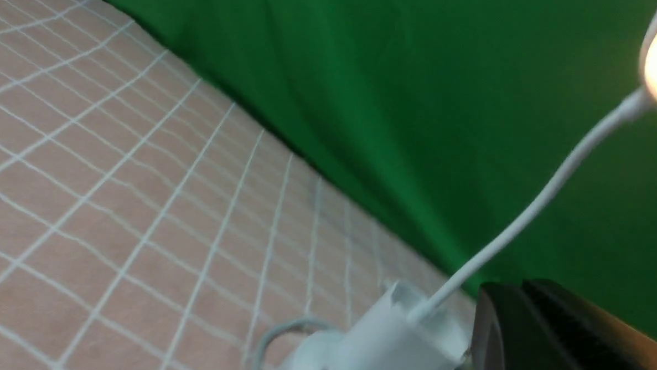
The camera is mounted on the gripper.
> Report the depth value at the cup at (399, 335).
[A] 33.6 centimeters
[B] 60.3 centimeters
A
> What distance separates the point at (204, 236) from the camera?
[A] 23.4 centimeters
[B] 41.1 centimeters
B
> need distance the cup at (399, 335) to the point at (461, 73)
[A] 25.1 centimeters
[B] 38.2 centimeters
B
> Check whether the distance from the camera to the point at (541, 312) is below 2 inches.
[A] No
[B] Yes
A
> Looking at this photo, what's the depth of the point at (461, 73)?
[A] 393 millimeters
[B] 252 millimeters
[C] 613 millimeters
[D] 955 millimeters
C
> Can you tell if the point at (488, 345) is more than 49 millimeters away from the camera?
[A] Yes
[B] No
A
